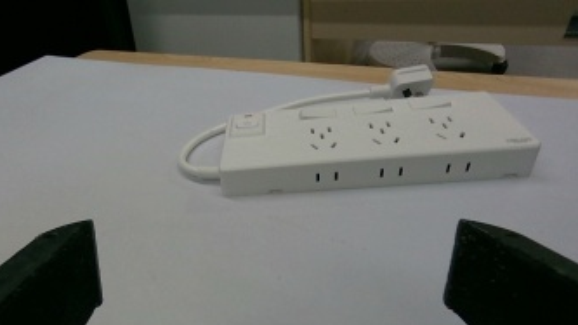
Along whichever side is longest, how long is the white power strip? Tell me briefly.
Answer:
Probably 20.9 cm.
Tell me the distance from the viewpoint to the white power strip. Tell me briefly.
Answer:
Depth: 26.3 cm.
